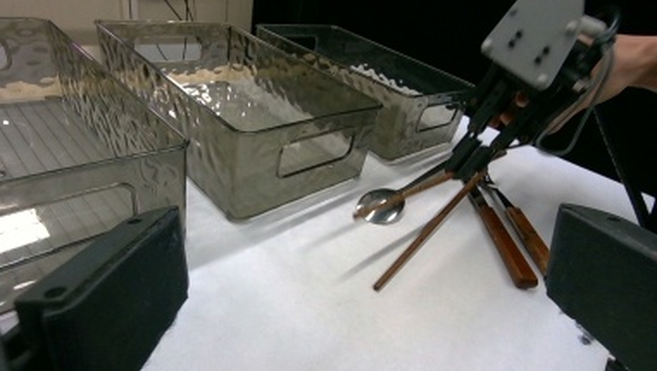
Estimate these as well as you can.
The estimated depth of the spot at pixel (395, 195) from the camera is 34 cm.
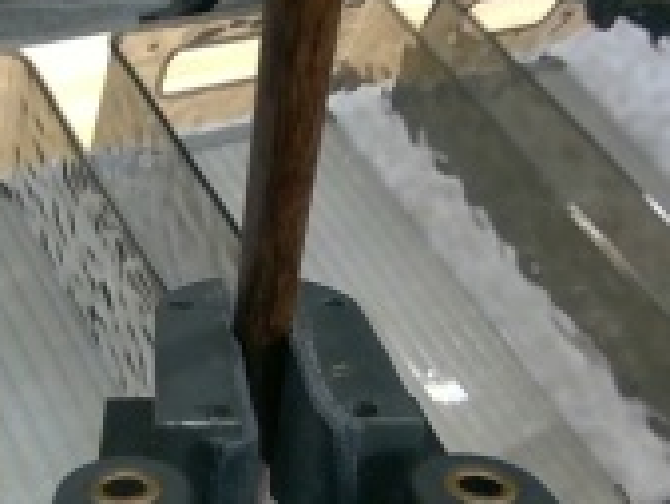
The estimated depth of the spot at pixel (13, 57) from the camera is 32 cm.
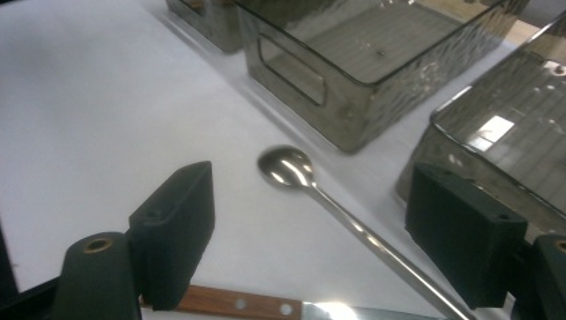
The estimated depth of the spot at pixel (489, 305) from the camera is 7 cm.
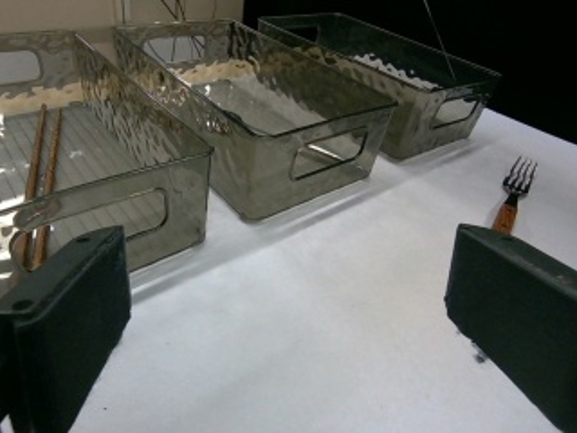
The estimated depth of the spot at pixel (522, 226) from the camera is 37 cm.
